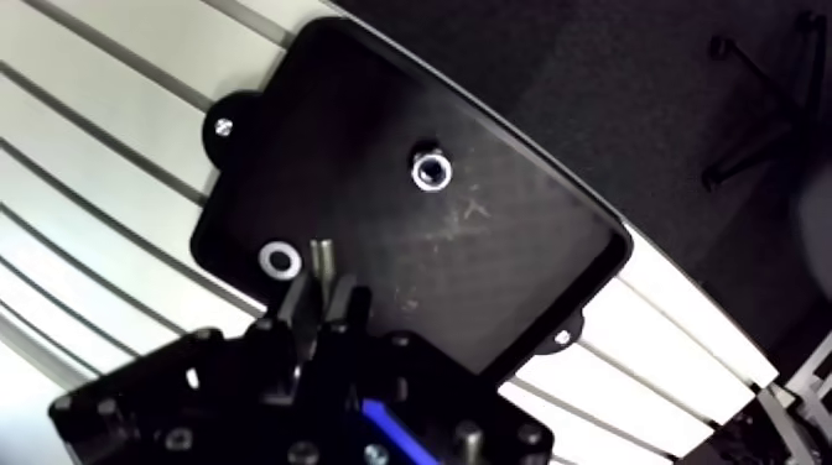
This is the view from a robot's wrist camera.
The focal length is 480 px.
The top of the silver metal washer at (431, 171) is 18 mm above the table.
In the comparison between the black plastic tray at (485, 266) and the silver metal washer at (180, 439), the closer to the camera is the silver metal washer.
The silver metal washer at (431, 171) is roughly 18 mm across.
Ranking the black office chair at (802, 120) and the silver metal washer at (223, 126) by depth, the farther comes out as the black office chair.
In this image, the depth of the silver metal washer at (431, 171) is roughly 223 mm.
